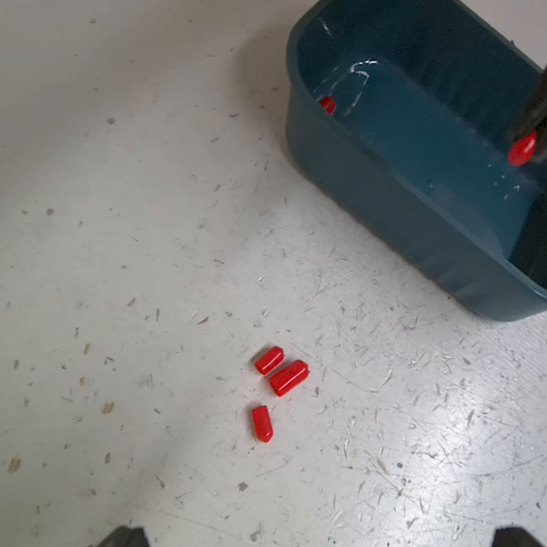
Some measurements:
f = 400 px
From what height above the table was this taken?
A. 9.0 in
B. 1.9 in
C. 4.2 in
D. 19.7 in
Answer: A
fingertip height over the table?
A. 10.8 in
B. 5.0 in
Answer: B
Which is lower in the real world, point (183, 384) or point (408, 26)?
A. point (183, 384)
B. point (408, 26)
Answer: A
